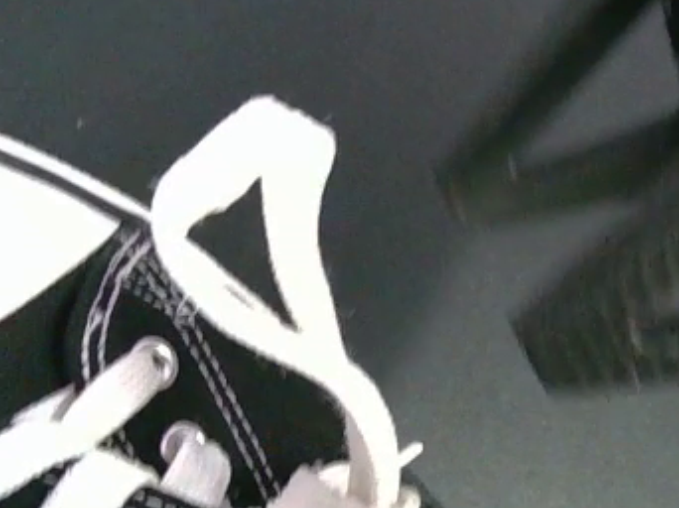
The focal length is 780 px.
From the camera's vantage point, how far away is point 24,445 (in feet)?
0.410

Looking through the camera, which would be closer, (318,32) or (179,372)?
(179,372)

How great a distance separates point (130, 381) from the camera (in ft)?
0.463

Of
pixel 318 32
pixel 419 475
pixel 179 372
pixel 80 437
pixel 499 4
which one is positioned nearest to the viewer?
pixel 80 437

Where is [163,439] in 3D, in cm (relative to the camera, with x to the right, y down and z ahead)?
(-3.1, 3.3, 14.3)

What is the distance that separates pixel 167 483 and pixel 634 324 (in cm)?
7.8

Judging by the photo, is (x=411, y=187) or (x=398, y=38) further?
(x=398, y=38)

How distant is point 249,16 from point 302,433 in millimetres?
129

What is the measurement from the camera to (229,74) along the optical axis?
221 millimetres

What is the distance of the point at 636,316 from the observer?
10.6cm

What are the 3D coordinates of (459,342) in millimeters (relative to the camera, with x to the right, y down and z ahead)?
(33, 24, 210)

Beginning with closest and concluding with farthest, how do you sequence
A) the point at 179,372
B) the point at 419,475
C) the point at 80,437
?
the point at 80,437
the point at 179,372
the point at 419,475

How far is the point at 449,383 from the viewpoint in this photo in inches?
8.00

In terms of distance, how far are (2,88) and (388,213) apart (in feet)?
0.325

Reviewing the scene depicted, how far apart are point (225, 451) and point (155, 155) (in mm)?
85

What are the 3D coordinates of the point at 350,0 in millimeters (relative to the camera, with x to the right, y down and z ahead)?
(4, -78, 248)

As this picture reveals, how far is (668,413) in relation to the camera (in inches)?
8.77

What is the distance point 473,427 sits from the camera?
200mm

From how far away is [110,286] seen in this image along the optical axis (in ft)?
0.485

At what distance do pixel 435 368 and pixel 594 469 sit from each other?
54 mm

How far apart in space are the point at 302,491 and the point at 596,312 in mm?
52

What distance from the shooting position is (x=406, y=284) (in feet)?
0.694
